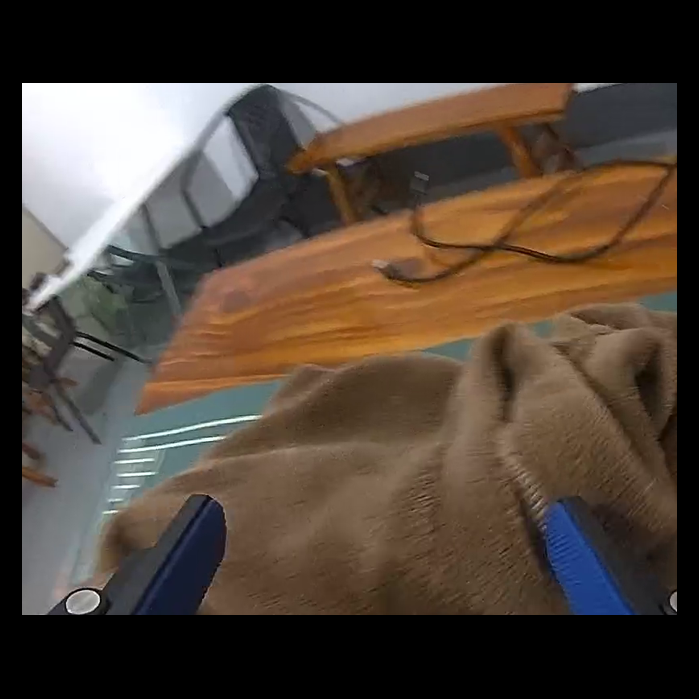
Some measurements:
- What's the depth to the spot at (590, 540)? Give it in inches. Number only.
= 3.3
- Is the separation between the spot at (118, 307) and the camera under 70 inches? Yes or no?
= no
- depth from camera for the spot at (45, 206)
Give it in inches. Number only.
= 98.4
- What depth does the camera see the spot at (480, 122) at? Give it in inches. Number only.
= 45.3
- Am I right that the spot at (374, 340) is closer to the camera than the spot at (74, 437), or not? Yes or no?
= yes
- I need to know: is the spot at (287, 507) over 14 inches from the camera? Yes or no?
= no
